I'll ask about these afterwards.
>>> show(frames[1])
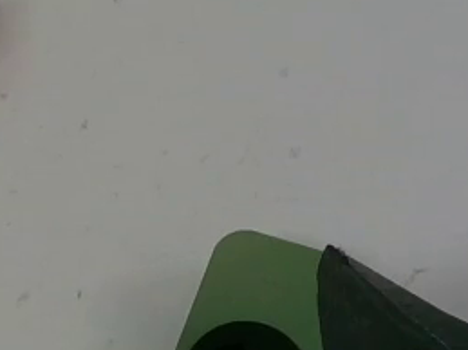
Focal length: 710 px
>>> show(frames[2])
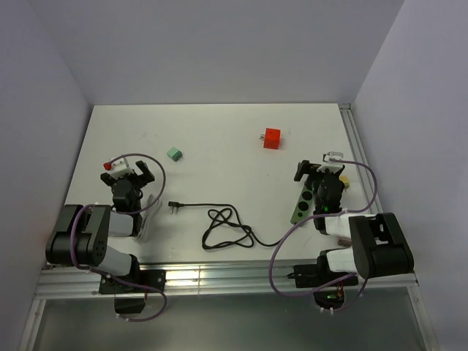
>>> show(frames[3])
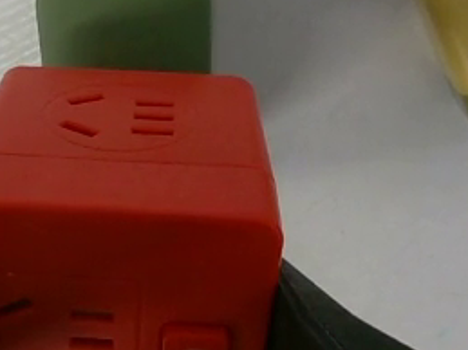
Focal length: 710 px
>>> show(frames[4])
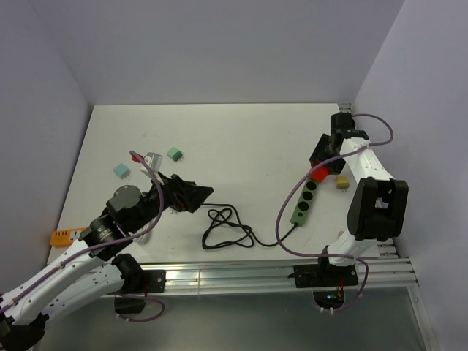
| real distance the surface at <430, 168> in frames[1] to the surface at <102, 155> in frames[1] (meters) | 0.125 |
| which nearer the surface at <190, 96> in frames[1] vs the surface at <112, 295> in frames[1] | surface at <112, 295> in frames[1] |
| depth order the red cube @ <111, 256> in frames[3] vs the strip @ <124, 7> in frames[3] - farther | strip |
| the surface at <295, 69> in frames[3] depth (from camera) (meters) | 0.214 |
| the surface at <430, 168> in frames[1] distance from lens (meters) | 0.276 |
